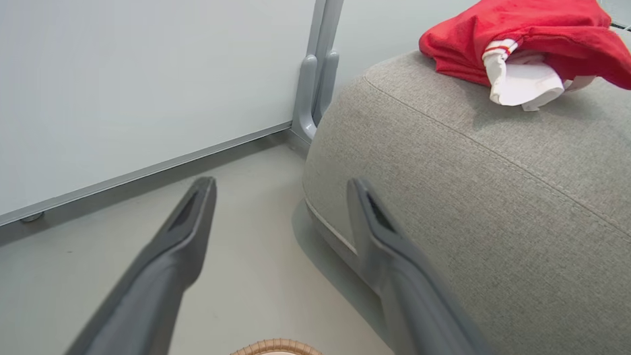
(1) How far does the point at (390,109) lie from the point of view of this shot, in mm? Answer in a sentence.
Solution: The camera is separated from the point at (390,109) by 398 mm.
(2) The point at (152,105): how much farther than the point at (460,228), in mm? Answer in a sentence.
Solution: Along the optical axis, the point at (152,105) lies beyond the point at (460,228) by 156 mm.
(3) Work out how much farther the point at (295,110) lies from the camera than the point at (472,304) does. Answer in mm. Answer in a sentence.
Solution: From the camera, the point at (295,110) is more distant than the point at (472,304) by 400 mm.
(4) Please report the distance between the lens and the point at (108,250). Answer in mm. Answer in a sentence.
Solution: In this image, the depth of the point at (108,250) is roughly 505 mm.
